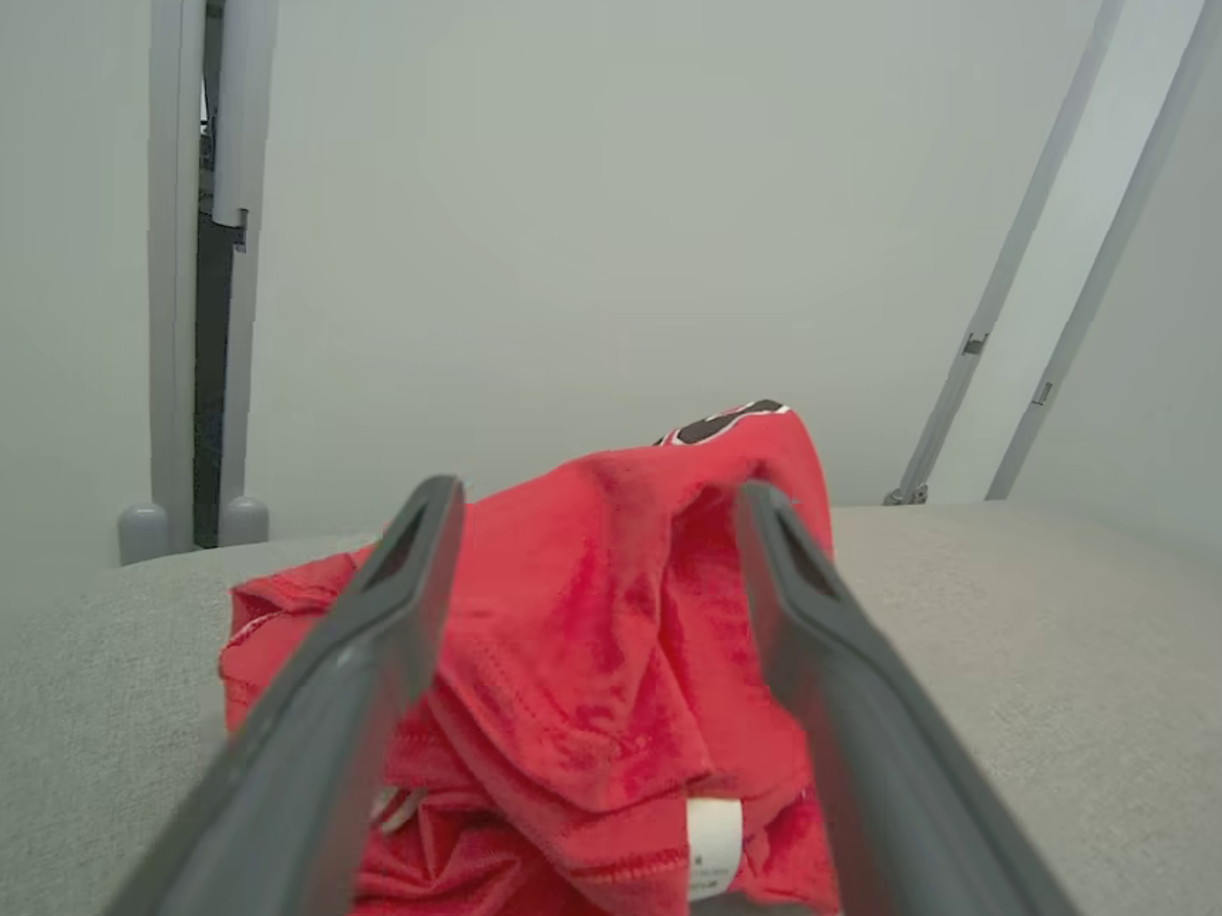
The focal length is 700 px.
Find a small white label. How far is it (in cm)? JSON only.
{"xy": [714, 847], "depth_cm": 18.1}
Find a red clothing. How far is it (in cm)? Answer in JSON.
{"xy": [569, 669], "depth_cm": 18.1}
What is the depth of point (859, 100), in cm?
80.8
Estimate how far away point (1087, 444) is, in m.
1.056
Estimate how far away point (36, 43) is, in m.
0.439
